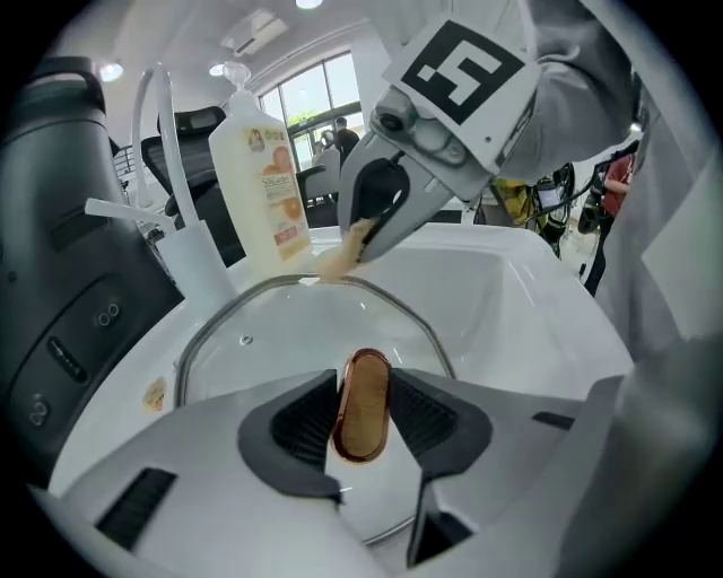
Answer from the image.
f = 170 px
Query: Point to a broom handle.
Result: No broom handle in view
Query: What depth does the camera see the spot at pixel (408, 183) at?
Result: Around 11.6 cm
Query: Estimate depth: the spot at pixel (512, 244).
Result: Around 20.3 cm
